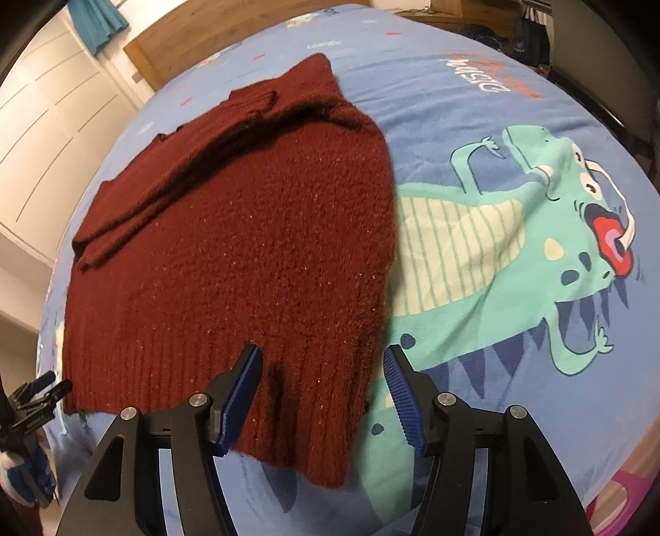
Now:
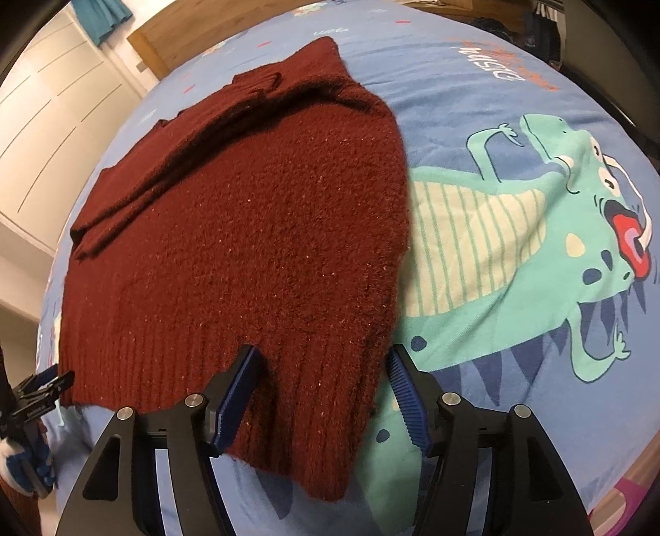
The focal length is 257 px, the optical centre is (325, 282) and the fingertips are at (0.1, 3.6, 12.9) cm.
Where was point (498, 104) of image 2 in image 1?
[482, 117]
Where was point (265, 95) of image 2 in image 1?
[262, 115]
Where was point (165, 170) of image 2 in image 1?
[168, 186]
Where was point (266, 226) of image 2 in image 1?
[267, 241]
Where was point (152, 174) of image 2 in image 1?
[156, 189]
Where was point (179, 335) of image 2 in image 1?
[187, 342]
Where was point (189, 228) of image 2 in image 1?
[195, 242]
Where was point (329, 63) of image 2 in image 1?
[322, 82]
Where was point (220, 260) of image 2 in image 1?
[226, 272]
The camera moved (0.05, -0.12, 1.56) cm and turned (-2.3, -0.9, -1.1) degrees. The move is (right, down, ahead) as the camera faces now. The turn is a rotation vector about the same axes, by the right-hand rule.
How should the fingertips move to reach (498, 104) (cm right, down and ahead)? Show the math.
Match in image 1: (482, 117)
Lens distortion: too large to triangulate
Depth by eye ~ 14.7 cm
Right of the camera ~ 15.5 cm
Down from the camera ~ -16.1 cm
Offset = (right, down, depth) - fingertips = (15.5, -16.1, 14.7) - (0.1, 3.6, 12.9) = (15.4, -19.7, 1.8) cm
Would the fingertips close on that exact spot? no
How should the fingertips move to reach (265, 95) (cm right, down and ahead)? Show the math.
Match in image 1: (262, 115)
Lens distortion: too large to triangulate
Depth by eye ~ 17.5 cm
Right of the camera ~ -5.3 cm
Down from the camera ~ -16.3 cm
Offset = (right, down, depth) - fingertips = (-5.3, -16.3, 17.5) - (0.1, 3.6, 12.9) = (-5.4, -19.9, 4.6) cm
Would the fingertips close on that exact spot? no
